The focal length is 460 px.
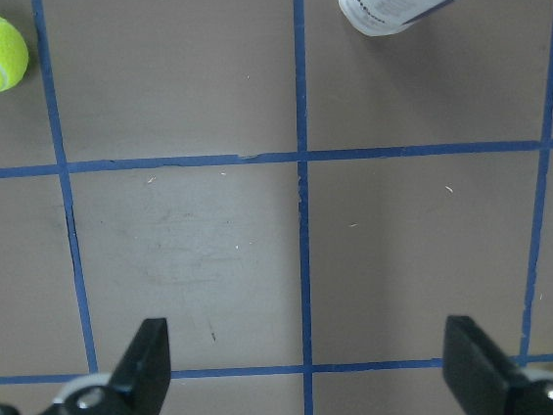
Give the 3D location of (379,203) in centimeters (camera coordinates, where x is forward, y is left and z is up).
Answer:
(46.5, -10.4, 0.4)

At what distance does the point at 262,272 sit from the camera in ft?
1.582

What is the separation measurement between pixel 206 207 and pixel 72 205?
135 millimetres

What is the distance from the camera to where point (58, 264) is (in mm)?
478

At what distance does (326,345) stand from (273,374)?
68 mm

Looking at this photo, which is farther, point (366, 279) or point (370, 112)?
point (366, 279)

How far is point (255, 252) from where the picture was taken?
47.6 cm

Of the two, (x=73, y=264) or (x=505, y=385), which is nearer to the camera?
(x=505, y=385)

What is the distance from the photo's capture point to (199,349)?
0.503 metres

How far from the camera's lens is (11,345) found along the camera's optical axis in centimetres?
50.0

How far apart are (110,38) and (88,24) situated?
2.2cm

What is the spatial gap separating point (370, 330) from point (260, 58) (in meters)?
0.306

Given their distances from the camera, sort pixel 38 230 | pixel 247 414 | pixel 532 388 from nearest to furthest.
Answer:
pixel 532 388 < pixel 38 230 < pixel 247 414

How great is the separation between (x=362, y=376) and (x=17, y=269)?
1.285ft

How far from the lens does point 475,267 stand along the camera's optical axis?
48.2cm

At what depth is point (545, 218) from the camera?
0.470m

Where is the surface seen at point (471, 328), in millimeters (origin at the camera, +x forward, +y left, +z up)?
(131, -56, -35)

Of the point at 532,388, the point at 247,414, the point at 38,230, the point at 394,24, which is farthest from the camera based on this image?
the point at 247,414

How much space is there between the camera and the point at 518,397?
0.103m

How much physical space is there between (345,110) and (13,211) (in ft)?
1.149

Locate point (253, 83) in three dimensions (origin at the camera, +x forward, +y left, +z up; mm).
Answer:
(436, 21, 118)

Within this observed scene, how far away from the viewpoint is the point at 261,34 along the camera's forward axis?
1.397ft
